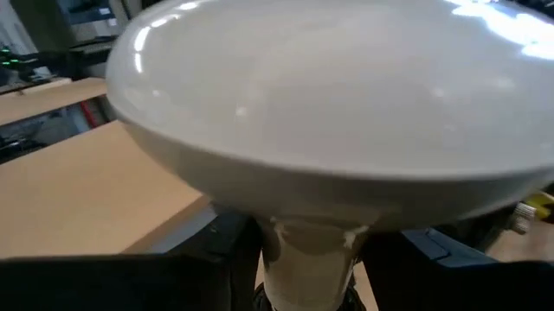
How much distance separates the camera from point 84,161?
767 millimetres

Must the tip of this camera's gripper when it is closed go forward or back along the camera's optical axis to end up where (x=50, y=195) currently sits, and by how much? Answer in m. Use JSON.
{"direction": "forward", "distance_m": 0.511}

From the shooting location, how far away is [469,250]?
0.203 ft

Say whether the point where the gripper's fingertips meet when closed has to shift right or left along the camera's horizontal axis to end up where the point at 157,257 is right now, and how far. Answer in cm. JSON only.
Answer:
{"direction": "left", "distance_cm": 2.7}

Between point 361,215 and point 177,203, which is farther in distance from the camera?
point 177,203

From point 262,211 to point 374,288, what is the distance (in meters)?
0.050

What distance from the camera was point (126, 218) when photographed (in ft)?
1.644

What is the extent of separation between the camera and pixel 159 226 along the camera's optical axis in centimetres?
46.8

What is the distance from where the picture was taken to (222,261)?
6.0 centimetres

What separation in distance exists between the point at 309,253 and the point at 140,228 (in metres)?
0.465

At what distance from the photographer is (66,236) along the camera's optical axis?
481 millimetres

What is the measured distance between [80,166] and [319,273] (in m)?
0.856

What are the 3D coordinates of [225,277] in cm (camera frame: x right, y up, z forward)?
(-1.2, -2.6, 6.1)

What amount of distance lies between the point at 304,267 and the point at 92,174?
0.765m

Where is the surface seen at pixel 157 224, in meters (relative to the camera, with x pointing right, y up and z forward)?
(-0.206, -0.113, 0.472)

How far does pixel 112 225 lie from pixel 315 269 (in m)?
0.517

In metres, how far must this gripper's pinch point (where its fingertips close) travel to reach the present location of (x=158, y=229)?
0.427

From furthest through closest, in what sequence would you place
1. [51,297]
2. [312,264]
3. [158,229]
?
[158,229]
[312,264]
[51,297]

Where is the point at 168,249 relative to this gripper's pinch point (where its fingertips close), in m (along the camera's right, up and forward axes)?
(-0.202, -0.139, 0.370)

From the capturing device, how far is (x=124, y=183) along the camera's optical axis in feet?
2.042

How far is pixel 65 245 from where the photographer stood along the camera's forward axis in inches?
18.11

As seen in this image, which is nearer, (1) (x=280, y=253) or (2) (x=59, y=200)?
(1) (x=280, y=253)

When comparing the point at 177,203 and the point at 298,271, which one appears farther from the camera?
the point at 177,203

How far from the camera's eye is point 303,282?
0.296 feet

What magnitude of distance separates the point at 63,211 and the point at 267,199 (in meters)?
0.663

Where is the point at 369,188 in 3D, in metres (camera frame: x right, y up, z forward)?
(0.017, -0.006, 0.054)

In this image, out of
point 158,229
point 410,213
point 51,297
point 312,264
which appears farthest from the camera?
point 158,229
